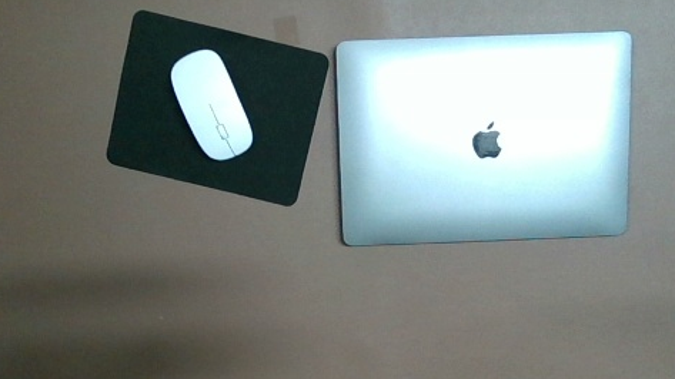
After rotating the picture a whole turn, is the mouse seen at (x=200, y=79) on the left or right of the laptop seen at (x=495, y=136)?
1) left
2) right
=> 1
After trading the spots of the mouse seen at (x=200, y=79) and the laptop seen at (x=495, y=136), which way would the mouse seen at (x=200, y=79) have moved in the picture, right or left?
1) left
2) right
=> 2
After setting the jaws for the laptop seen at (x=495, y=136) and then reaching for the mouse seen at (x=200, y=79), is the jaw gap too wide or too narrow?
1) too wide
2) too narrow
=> 1
